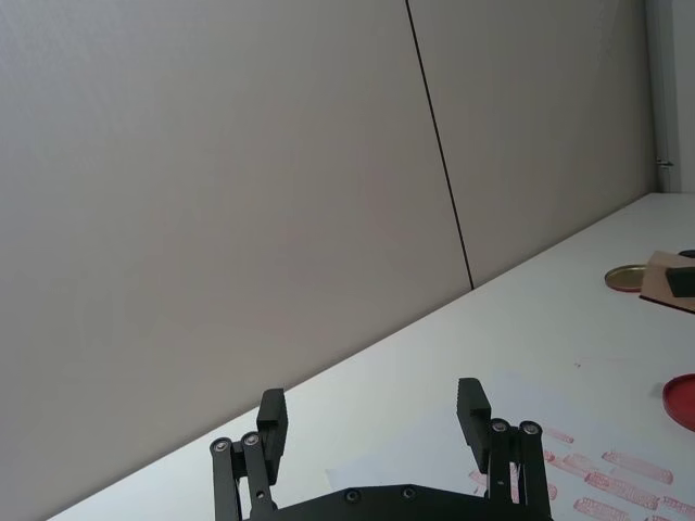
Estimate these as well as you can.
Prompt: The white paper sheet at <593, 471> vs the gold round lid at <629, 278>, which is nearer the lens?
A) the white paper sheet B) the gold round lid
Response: A) the white paper sheet

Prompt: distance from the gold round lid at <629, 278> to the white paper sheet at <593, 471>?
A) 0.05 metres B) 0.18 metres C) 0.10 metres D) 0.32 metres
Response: D) 0.32 metres

